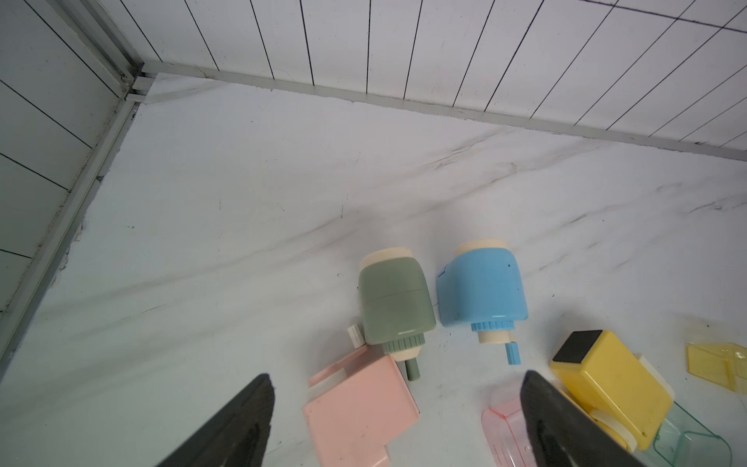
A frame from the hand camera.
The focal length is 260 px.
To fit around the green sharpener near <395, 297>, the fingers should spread 5.4 centimeters.
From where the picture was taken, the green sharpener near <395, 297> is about 19.5 centimeters away.
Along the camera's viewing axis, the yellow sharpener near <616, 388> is 22.9 centimeters out.
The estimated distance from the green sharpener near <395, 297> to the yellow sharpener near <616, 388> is 21.2 centimeters.
